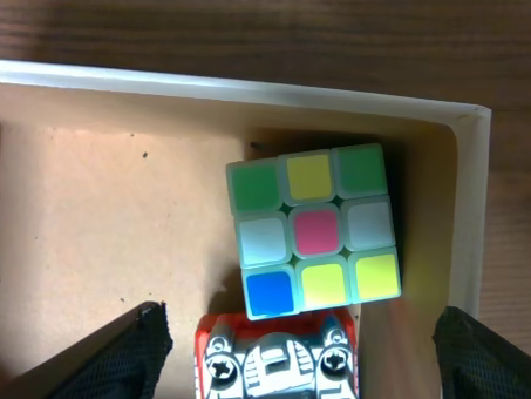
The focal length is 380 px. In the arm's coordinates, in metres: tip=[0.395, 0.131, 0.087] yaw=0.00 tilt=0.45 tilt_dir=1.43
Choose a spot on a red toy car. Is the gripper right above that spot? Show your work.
Red toy car: pixel (277, 364)
Going straight down, the gripper lands at: (290, 298)
Offset right in the picture ≈ -0.004 m
Offset up in the picture ≈ -0.024 m
Picture right, in the arm's axes = (cos(yaw), sin(yaw)) = (cos(0.00), sin(0.00)) = (1.000, 0.000)
Picture up, in the arm's axes = (-sin(yaw), cos(yaw)) = (0.000, 1.000)
Move = offset right · picture right + offset up · picture up = -0.004 · (1.000, 0.000) + (-0.024) · (0.000, 1.000) = (-0.004, -0.024) m
Goal = tip + move = (0.395, 0.131) + (-0.004, -0.024) = (0.391, 0.107) m
Distance to move = √((-0.004)² + (-0.024)²) = 0.024 m
Lined up (within 0.02 m)? 0.024 ≥ 0.02, so no
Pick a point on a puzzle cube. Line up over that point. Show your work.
Puzzle cube: pixel (315, 239)
Going straight down, the gripper lands at: (290, 298)
Offset right in the picture ≈ 0.009 m
Offset up in the picture ≈ 0.020 m
Picture right, in the arm's axes = (cos(yaw), sin(yaw)) = (cos(0.00), sin(0.00)) = (1.000, 0.000)
Picture up, in the arm's axes = (-sin(yaw), cos(yaw)) = (0.000, 1.000)
Move = offset right · picture right + offset up · picture up = 0.009 · (1.000, 0.000) + 0.020 · (0.000, 1.000) = (0.009, 0.020) m
Goal = tip + move = (0.395, 0.131) + (0.009, 0.020) = (0.404, 0.151) m
Distance to move = √(0.009² + 0.020²) = 0.022 m
Lined up to begin with (within 0.02 m)? 0.022 ≥ 0.02, so no
